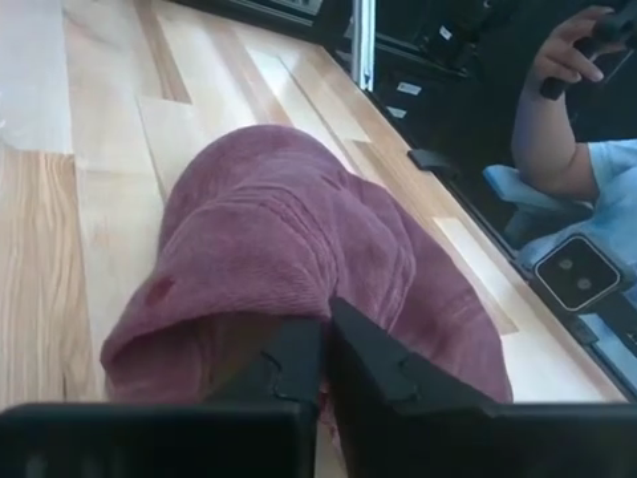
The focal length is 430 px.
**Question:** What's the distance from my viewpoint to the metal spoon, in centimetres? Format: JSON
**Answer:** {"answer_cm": null}

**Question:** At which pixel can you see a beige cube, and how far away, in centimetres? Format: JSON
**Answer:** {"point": null, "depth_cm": null}

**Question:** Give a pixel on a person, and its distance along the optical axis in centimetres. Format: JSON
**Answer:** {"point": [600, 148], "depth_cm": 78.7}

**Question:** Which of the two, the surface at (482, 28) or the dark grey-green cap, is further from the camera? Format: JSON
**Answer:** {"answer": null}

